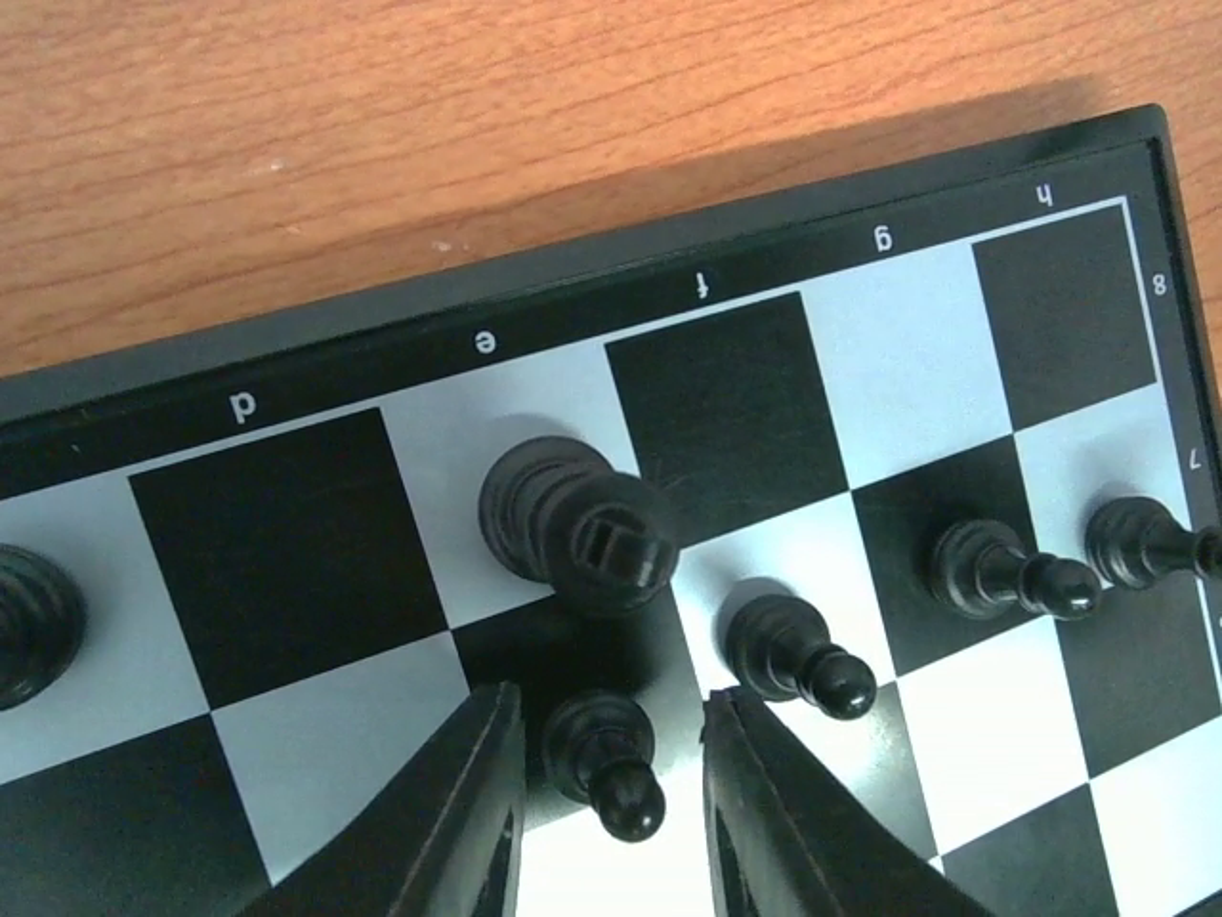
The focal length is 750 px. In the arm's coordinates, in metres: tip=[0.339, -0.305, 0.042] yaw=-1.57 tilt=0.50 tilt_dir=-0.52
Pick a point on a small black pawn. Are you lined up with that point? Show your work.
Small black pawn: pixel (986, 574)
Going straight down, the gripper lands at: (615, 734)
Error right in the image ≈ 0.058 m
Error up in the image ≈ 0.017 m
Image right, in the arm's axes = (cos(yaw), sin(yaw)) = (cos(-1.57), sin(-1.57)) = (0.001, -1.000)
Image up, in the arm's axes = (-sin(yaw), cos(yaw)) = (1.000, 0.001)
Move = error right * image right + error up * image up = 0.058 * (0.001, -1.000) + 0.017 * (1.000, 0.001) = (0.017, -0.058) m
New position = tip + move = (0.339, -0.305) + (0.017, -0.058) = (0.356, -0.363) m
Length of the move = sqrt(0.017^2 + (-0.058)^2) = 0.060 m
Lined up (within 0.02 m)? 0.060 >= 0.02, so no
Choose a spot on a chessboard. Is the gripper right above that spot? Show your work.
Chessboard: pixel (854, 363)
Going straight down, the gripper lands at: (615, 734)
Error right in the image ≈ 0.041 m
Error up in the image ≈ 0.049 m
Image right, in the arm's axes = (cos(yaw), sin(yaw)) = (cos(-1.57), sin(-1.57)) = (0.001, -1.000)
Image up, in the arm's axes = (-sin(yaw), cos(yaw)) = (1.000, 0.001)
Move = error right * image right + error up * image up = 0.041 * (0.001, -1.000) + 0.049 * (1.000, 0.001) = (0.049, -0.041) m
New position = tip + move = (0.339, -0.305) + (0.049, -0.041) = (0.388, -0.346) m
Length of the move = sqrt(0.049^2 + (-0.041)^2) = 0.064 m
Lined up (within 0.02 m)? 0.064 >= 0.02, so no
